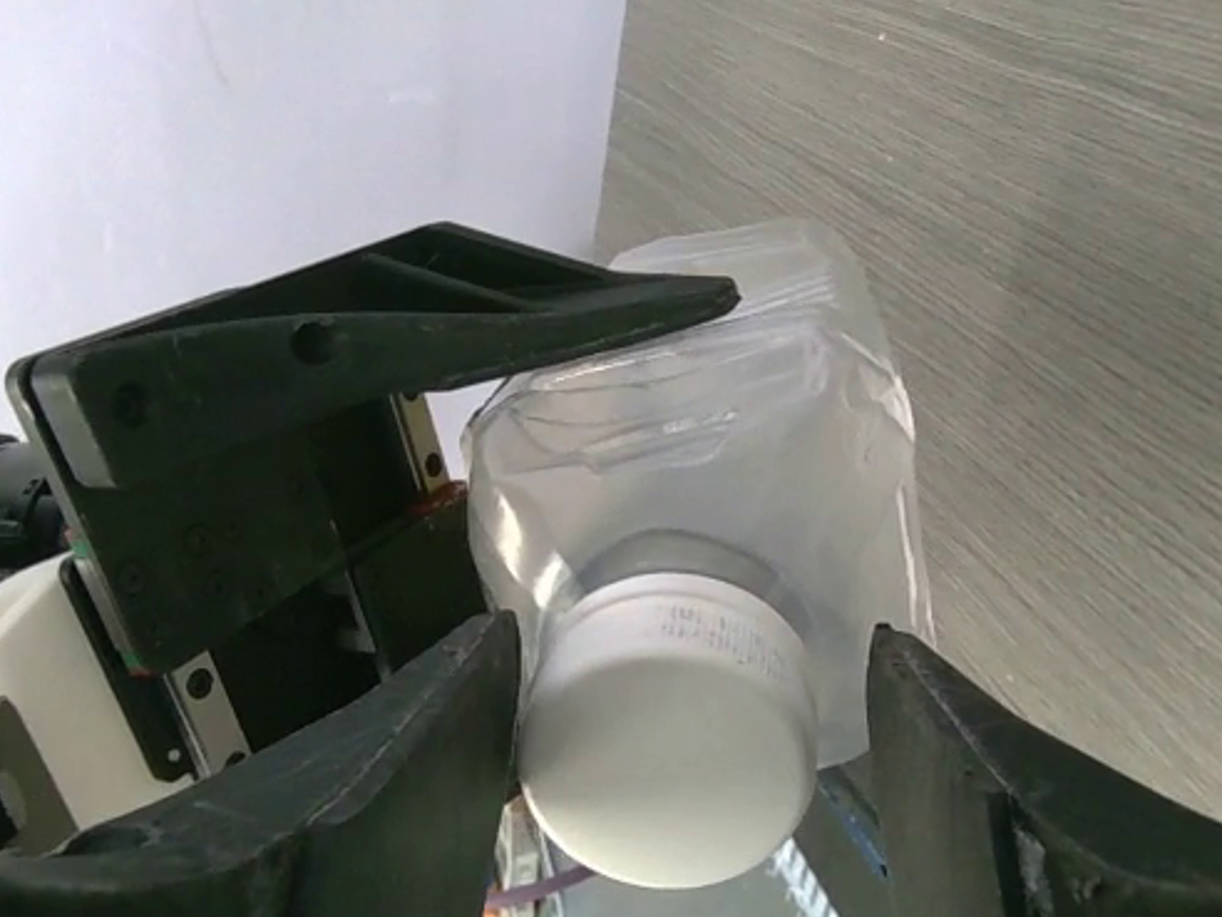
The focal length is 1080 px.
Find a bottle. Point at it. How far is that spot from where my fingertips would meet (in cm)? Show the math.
Where the fingertips would meet: at (686, 642), depth ≈ 14.9 cm
Bottle: at (691, 465), depth ≈ 17.1 cm
Forward = object depth - fingertip depth = 17.1 - 14.9 = 2.2 cm
Right of the fingertips ≈ 0.0 cm
Down from the fingertips ≈ -2.5 cm
Total distance = sqrt(forward^2 + right^2 + down^2) = sqrt(2.2^2 + 0.0^2 + (-2.5)^2) = 3.3 cm
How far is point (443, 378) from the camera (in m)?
0.200
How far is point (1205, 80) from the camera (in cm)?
27.5
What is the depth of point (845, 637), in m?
0.174
